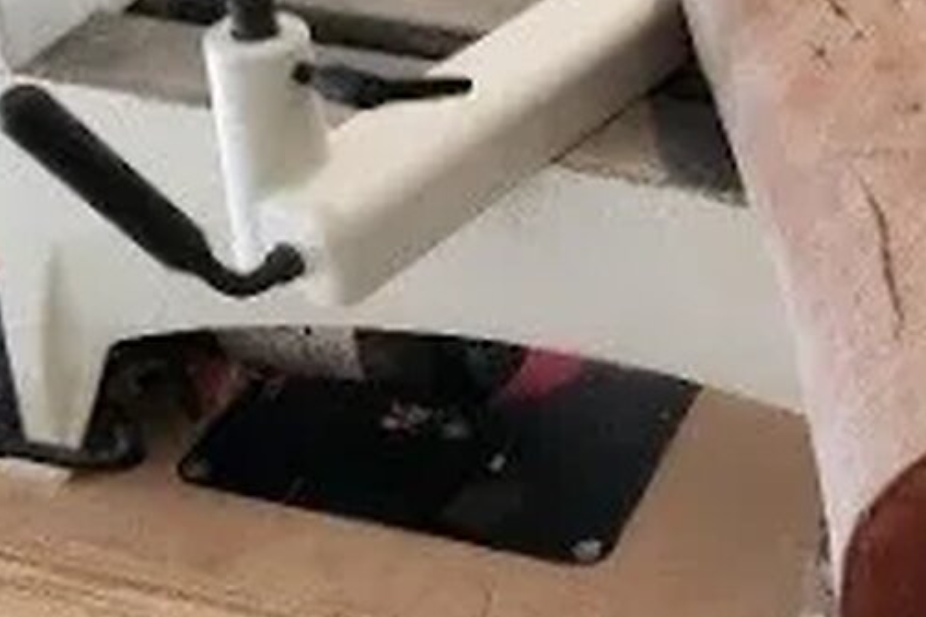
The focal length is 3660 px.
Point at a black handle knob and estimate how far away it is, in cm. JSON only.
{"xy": [127, 194], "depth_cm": 137.4}
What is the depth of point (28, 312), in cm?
163.4
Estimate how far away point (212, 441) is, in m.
1.692
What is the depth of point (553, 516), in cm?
164.4
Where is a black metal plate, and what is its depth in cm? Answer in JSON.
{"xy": [459, 446], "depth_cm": 169.1}
